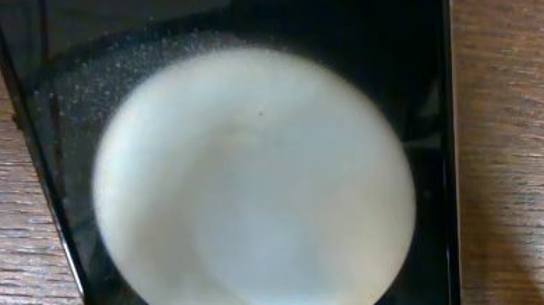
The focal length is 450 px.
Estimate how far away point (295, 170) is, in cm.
8.4
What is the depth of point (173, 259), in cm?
8.9
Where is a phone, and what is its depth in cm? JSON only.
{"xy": [105, 7], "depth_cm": 7.7}
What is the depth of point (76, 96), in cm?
8.2
